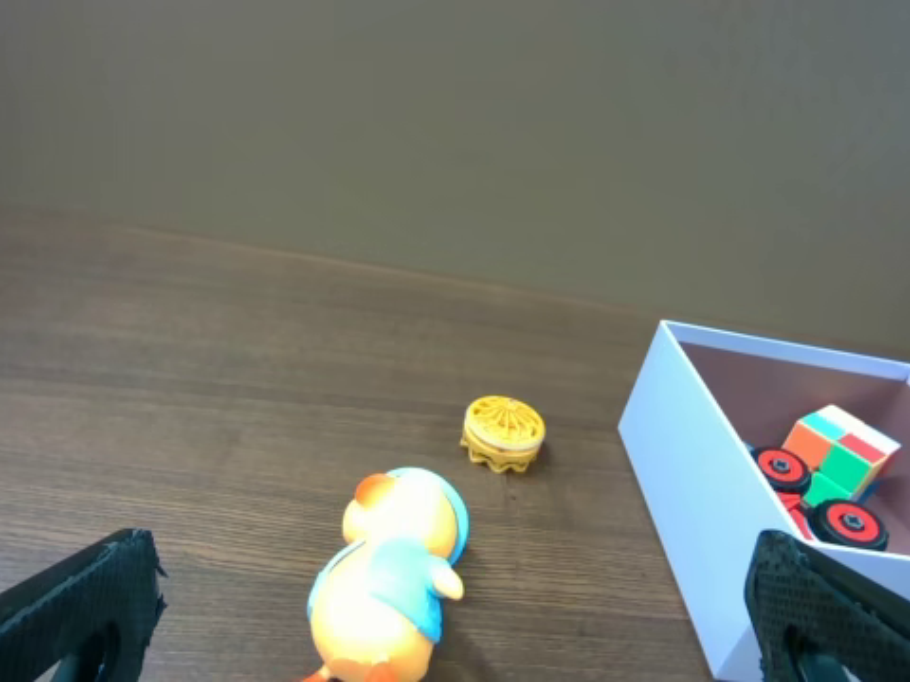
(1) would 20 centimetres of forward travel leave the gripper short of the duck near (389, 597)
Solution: Nope
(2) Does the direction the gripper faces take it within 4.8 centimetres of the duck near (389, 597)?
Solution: Nope
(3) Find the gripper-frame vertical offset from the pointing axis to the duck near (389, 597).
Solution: 11.6 centimetres down
